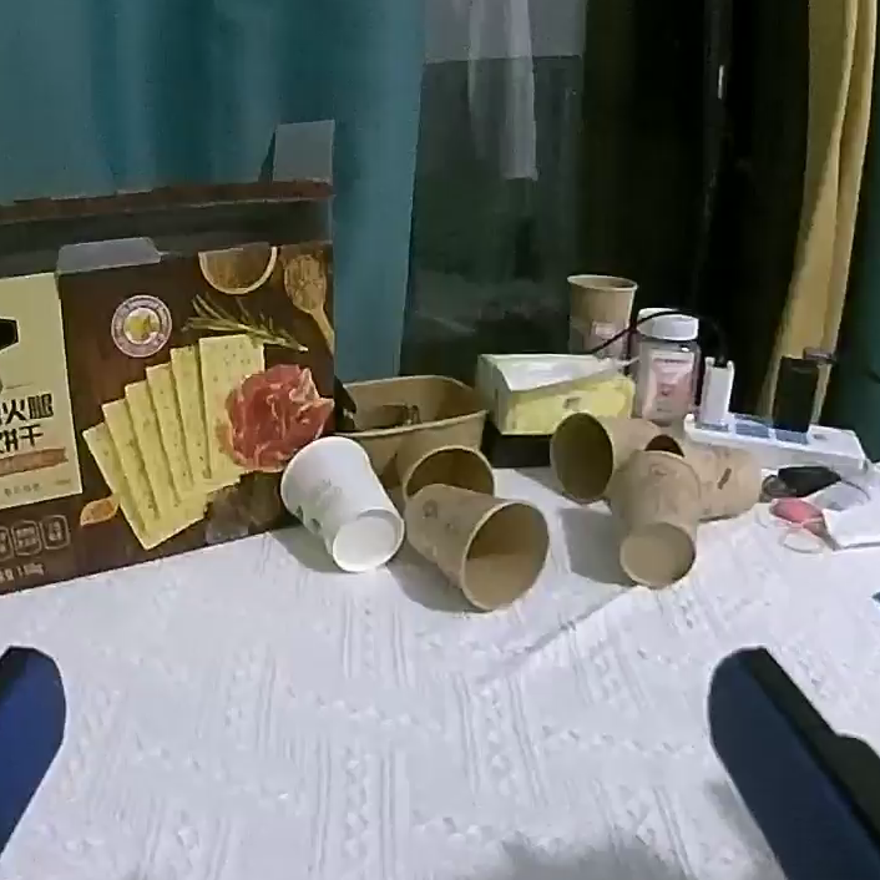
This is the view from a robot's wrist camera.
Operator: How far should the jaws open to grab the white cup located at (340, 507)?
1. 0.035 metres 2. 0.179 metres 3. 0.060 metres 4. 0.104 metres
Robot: 3
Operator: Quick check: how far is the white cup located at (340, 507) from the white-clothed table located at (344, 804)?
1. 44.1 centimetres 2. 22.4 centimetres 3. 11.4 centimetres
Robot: 2
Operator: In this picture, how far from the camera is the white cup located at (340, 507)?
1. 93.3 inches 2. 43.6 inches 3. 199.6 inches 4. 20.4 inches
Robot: 4
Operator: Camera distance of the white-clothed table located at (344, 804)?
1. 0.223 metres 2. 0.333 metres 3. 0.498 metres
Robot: 2
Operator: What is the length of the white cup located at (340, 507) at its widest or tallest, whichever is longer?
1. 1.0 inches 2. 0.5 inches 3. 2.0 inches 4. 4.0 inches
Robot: 4
